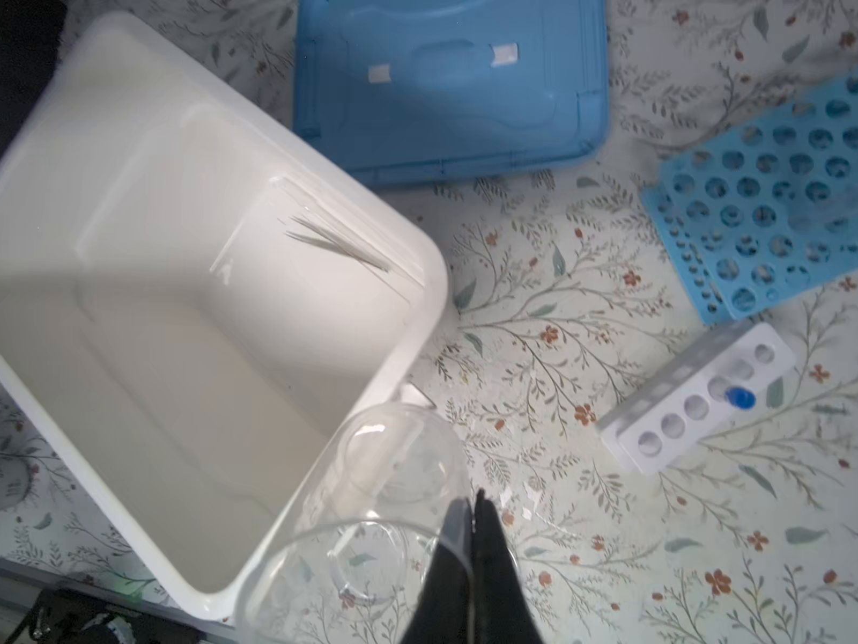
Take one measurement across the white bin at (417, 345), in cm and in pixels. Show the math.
Real size ≈ 23.8 cm
Opposite edges: (61, 459), (298, 137)
Apparent size = √((298 − 61)² + (459 − 137)²) = 400 px
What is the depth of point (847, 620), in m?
0.283
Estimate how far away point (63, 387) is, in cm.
25.0
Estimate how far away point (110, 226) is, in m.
0.322
